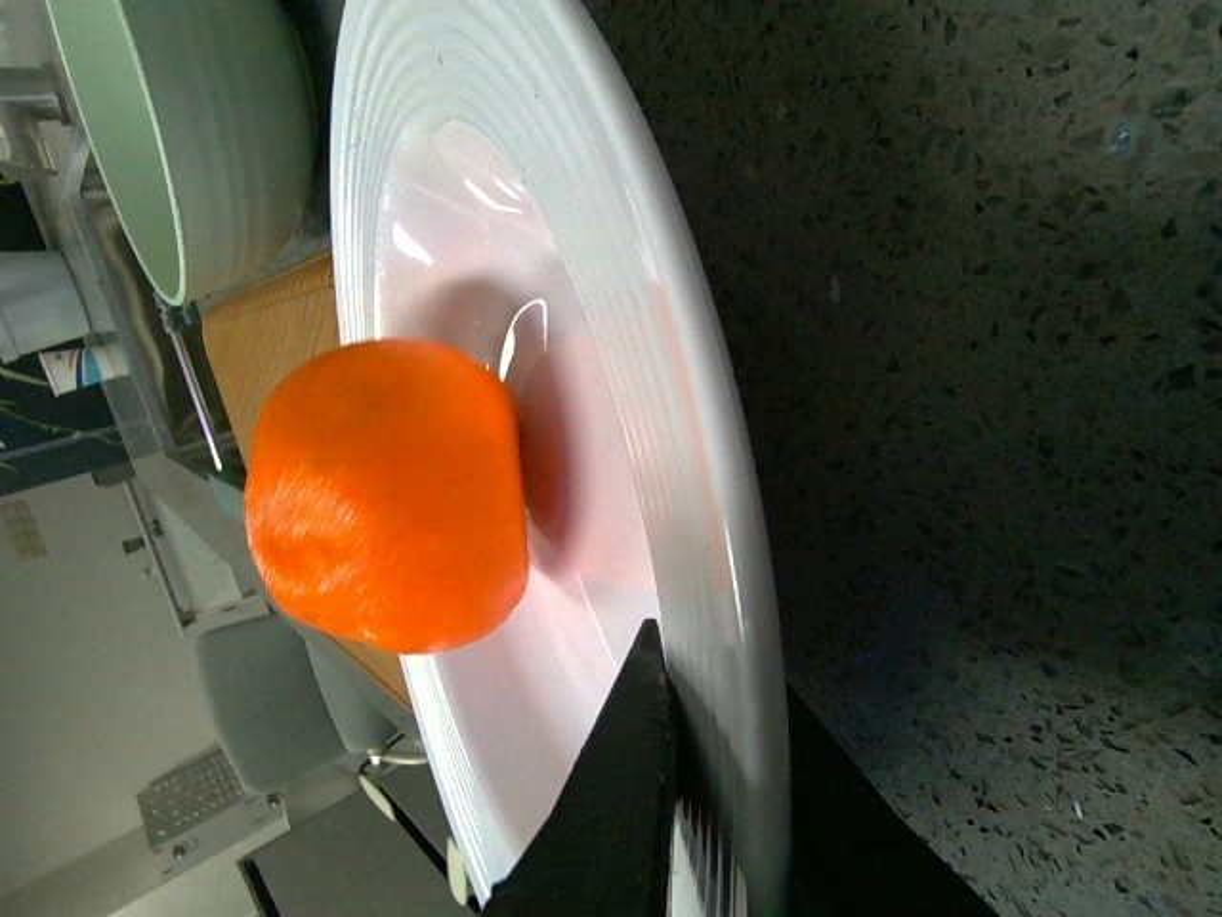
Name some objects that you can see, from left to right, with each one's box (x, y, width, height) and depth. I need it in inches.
light green bowl: [48, 0, 267, 306]; 8.2 in
orange ball: [246, 340, 283, 313]; 5.7 in

